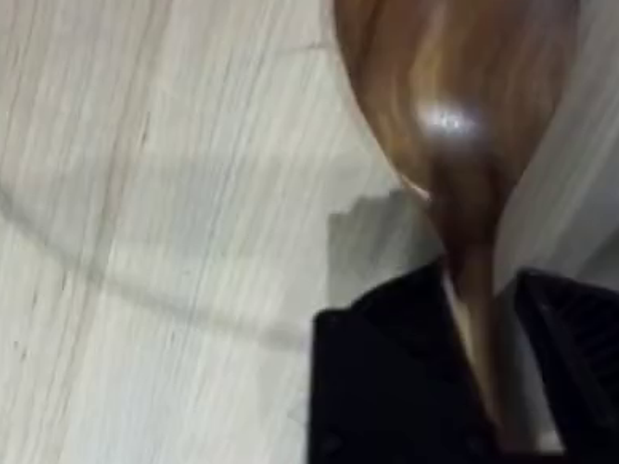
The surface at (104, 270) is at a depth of 21.0 cm.
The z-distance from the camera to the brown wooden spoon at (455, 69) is 17.3 cm.
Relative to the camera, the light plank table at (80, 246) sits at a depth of 20.8 cm.
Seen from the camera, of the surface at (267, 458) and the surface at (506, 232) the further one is the surface at (267, 458).
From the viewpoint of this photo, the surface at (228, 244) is 20.4 cm away.
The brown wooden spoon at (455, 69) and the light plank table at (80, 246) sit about 13.9 cm from each other.
